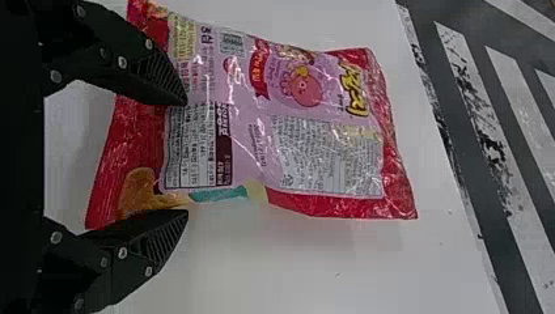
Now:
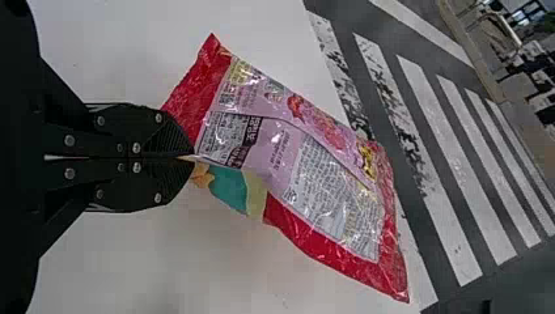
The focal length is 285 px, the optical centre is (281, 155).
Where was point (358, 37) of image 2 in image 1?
[440, 27]
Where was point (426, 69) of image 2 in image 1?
[522, 63]
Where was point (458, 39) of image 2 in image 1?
out of view
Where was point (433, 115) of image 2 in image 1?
[528, 119]
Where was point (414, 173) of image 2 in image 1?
[498, 187]
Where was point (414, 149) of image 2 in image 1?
[499, 159]
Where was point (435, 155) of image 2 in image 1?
[526, 167]
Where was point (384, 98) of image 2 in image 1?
[466, 98]
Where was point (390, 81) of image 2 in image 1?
[475, 78]
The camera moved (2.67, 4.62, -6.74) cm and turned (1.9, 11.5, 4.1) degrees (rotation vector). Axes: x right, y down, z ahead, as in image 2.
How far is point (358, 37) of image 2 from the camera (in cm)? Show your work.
Match in image 1: (440, 27)
Lens distortion: small
With the camera's turn undone = (440, 27) rotated by (-1.9, -11.5, -4.1) degrees = (362, 40)
Shift in x = 362 - 358 = 4 px, too small to triangulate
Depth: about 270.3 cm
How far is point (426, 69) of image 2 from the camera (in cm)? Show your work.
Match in image 1: (522, 63)
Lens distortion: small
With the camera's turn undone = (522, 63) rotated by (-1.9, -11.5, -4.1) degrees = (430, 72)
Shift in x = 430 - 426 = 4 px, too small to triangulate
Depth: about 353.9 cm
